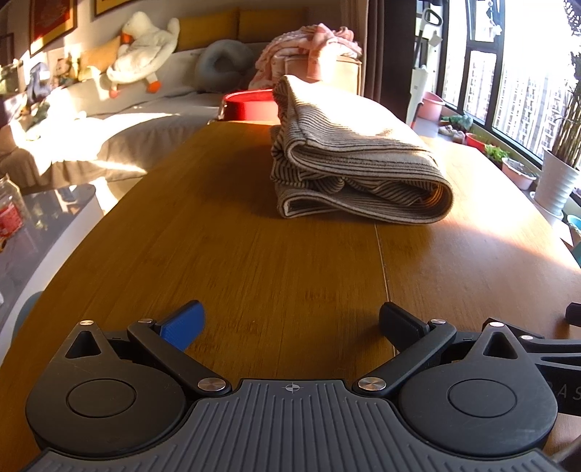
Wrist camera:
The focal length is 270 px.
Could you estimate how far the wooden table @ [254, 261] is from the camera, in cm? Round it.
Approx. 19 centimetres.

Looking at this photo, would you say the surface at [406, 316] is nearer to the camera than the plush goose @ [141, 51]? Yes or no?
Yes.

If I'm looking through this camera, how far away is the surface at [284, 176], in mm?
Approx. 240 millimetres.

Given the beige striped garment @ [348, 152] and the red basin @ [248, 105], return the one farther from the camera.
The red basin.

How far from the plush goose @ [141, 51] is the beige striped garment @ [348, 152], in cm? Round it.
Approx. 167 centimetres.

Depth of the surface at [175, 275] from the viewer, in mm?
Approx. 178 millimetres.

